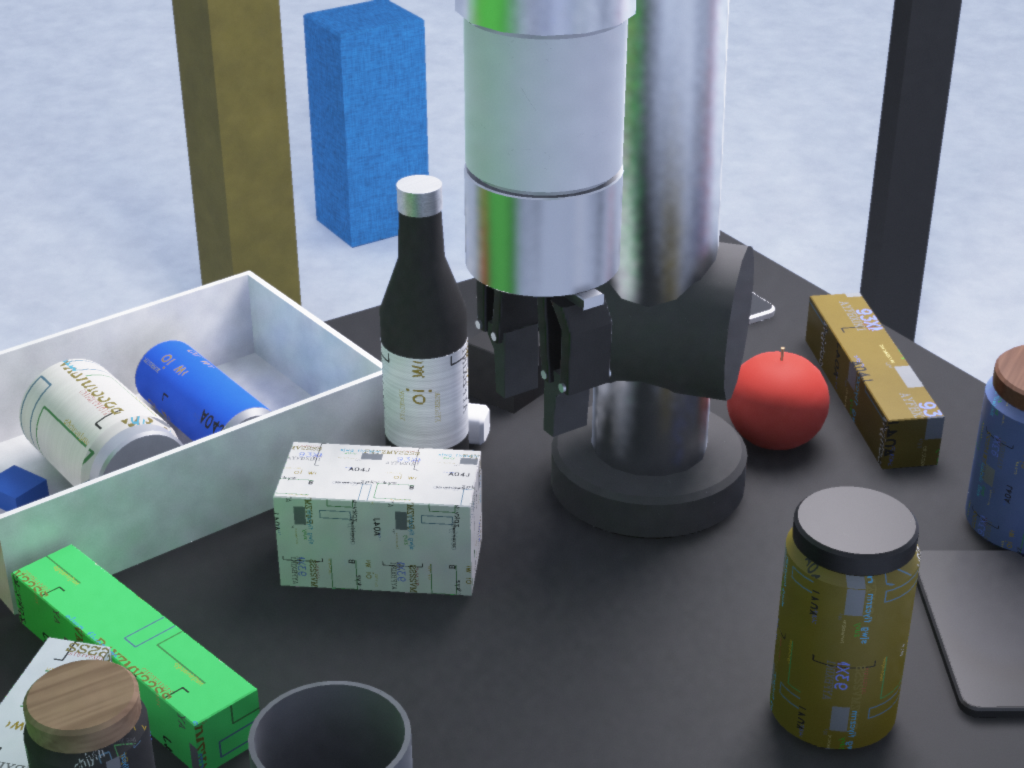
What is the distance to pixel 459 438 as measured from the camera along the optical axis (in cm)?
119.3

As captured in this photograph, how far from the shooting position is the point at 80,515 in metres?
1.093

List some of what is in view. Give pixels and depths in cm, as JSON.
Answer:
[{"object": "bottle", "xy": [423, 330], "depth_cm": 113.5}]

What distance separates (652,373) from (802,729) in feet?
0.850

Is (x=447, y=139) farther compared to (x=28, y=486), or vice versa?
(x=447, y=139)

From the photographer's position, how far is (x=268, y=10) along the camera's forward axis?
2.521 metres

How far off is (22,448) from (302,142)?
234.2 centimetres

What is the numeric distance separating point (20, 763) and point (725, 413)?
0.634m

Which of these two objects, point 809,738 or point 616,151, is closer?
point 616,151

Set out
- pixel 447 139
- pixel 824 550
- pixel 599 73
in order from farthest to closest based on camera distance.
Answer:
pixel 447 139 > pixel 824 550 > pixel 599 73

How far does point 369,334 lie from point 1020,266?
76.18 inches

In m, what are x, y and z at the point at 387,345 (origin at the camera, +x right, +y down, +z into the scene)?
(-0.085, -0.026, 1.155)

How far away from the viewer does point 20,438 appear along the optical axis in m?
1.268

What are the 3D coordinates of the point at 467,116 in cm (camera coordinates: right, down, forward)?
(-2.0, -12.2, 77.1)

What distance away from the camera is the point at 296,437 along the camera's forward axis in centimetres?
118.2

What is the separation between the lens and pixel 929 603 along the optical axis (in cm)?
108.9

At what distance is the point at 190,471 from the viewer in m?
1.135

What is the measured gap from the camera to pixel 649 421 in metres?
1.145
